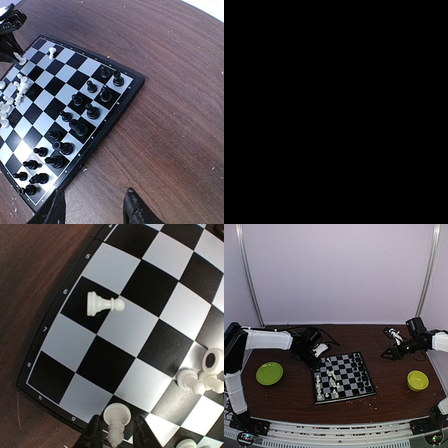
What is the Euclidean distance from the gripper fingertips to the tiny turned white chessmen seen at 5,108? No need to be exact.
approx. 26 cm

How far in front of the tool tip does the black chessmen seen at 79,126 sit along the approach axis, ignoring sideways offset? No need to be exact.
approx. 12 cm

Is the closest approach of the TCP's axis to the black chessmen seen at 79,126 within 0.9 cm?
no

